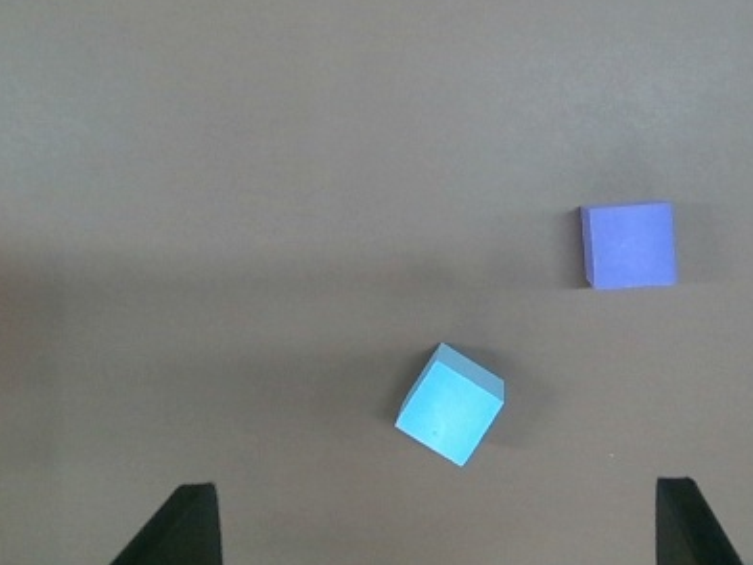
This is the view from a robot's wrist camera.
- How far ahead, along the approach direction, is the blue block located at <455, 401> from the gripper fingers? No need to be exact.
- approximately 371 millimetres
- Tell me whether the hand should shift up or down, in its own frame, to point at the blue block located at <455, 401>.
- down
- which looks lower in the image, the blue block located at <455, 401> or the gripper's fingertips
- the gripper's fingertips
